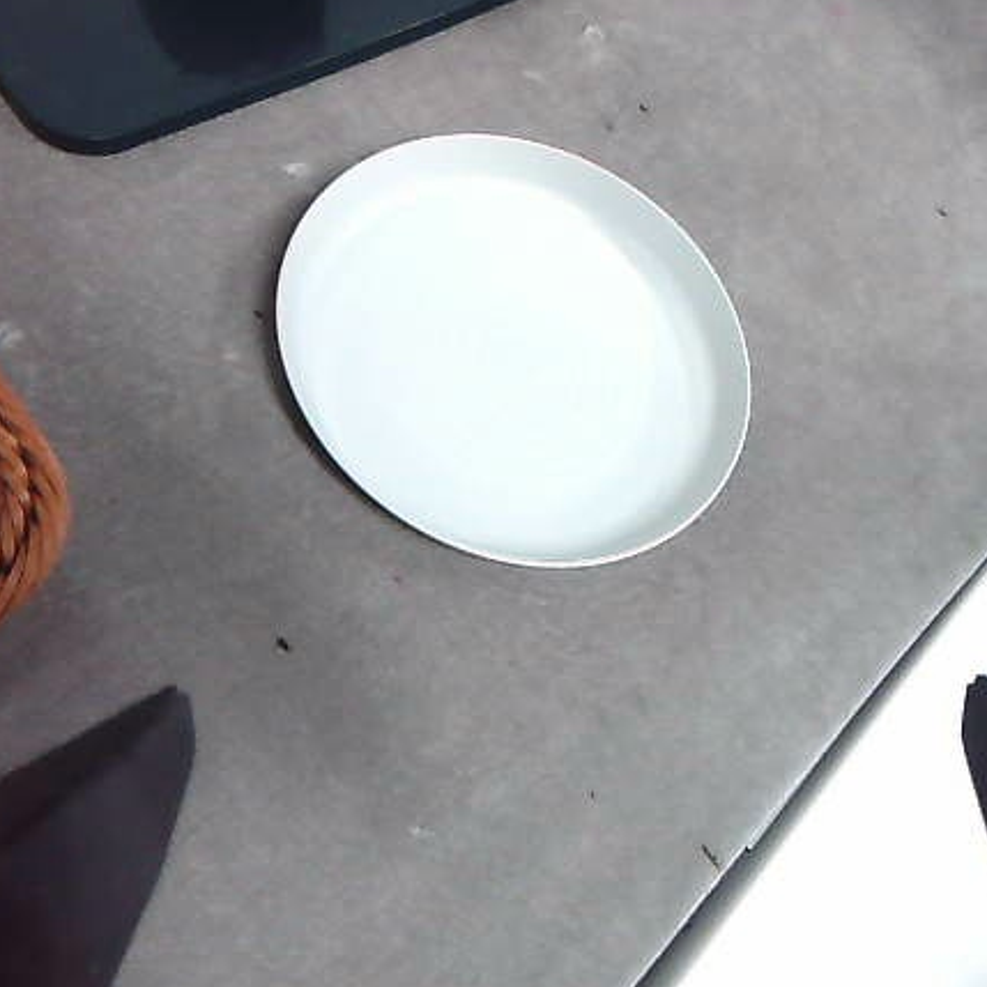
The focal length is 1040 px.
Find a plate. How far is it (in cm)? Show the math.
Position in the image: (514, 353)
Edge pixels: (291, 239), (735, 461)
Size in pixels = sqrt((735 - 291)**2 + (461 - 239)**2) = 496 px
True size ~ 18.9 cm
Distance = focal length * true size / size in pixels = 1040 * 18.9 / 496 = 39.6 cm
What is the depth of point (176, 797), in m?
0.119
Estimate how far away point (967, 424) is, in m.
0.485
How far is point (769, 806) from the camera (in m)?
0.373
